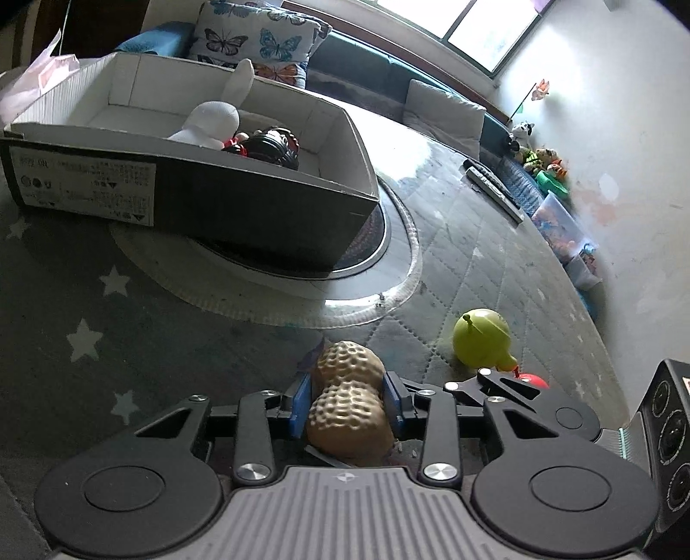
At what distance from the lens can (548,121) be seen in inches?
73.01

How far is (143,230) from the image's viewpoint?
0.612ft

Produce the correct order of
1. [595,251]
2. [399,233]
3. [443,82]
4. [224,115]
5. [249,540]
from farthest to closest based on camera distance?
[443,82] → [595,251] → [399,233] → [224,115] → [249,540]

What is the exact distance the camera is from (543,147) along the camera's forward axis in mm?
1943

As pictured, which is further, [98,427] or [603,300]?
[603,300]

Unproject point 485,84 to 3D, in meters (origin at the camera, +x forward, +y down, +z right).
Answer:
(2.267, -2.037, 1.283)

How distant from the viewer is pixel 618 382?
1.438 ft

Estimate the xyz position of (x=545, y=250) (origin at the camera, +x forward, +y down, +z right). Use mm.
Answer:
(580, -111, 417)

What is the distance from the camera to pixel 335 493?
0.06m

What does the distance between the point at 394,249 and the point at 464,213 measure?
0.21 meters

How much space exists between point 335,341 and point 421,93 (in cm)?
198.0

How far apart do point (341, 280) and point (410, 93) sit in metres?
1.92

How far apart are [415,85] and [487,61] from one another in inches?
56.36

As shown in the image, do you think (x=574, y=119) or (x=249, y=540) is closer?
(x=249, y=540)

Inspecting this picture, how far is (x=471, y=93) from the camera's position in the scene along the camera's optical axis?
205.2 centimetres

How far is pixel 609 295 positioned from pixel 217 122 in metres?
2.19

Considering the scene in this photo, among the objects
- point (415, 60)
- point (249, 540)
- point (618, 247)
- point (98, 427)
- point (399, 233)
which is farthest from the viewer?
point (415, 60)

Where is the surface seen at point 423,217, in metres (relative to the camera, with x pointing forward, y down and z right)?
(0.376, -0.105, 0.092)

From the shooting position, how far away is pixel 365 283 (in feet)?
0.86

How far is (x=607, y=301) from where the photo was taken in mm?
1532

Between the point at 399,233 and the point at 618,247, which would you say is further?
the point at 618,247

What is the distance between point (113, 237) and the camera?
0.561ft
